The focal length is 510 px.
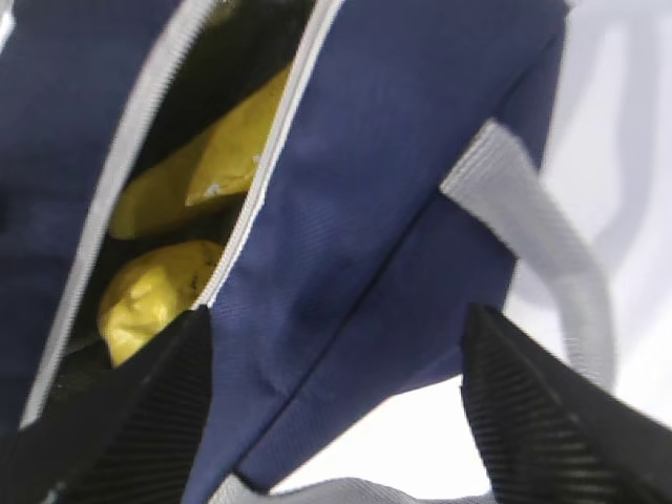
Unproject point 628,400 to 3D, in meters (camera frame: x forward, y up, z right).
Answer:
(0.248, -0.080, 0.138)

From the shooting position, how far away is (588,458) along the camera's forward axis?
66 millimetres

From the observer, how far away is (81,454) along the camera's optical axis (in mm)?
66

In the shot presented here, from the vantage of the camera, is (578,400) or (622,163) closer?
(578,400)

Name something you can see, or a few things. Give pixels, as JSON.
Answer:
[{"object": "banana", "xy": [226, 156]}, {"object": "lumpy yellow pear", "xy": [156, 296]}]

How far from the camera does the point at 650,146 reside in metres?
0.25

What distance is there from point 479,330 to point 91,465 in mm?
74

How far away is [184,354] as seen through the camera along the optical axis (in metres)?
0.10

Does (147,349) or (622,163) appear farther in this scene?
(622,163)

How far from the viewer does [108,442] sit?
70 mm

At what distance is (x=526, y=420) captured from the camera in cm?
8.6

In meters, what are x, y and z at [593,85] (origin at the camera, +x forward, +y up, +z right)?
(0.259, 0.073, 0.127)

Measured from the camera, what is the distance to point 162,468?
0.301 ft

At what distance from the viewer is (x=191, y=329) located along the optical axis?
10.5 centimetres

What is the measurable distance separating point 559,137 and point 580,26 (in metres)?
0.06

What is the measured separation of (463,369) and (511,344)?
2.5cm

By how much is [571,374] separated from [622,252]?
19.0 centimetres
